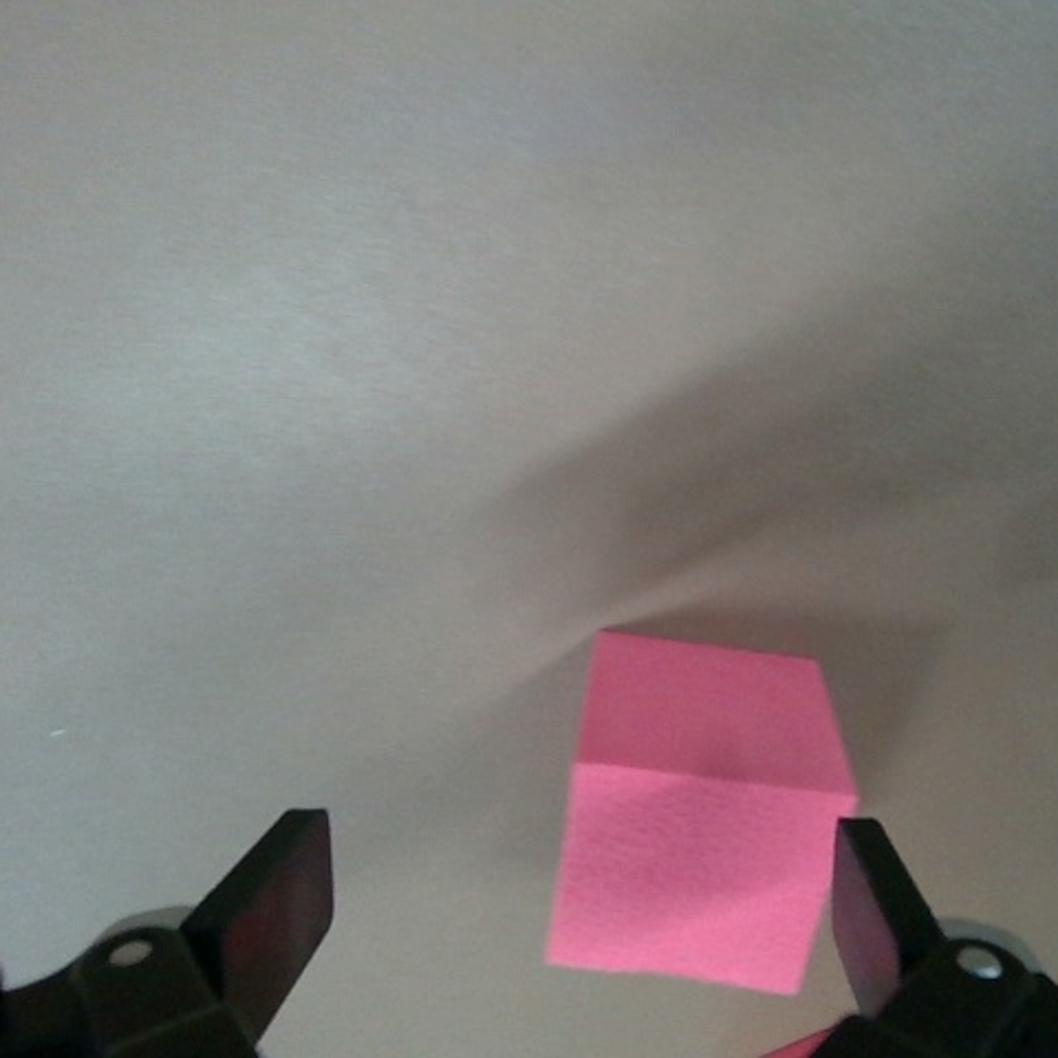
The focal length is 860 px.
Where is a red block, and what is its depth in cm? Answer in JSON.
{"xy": [697, 840], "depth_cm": 18.7}
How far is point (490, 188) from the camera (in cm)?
19.2
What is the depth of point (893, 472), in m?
0.215
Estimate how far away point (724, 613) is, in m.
0.232
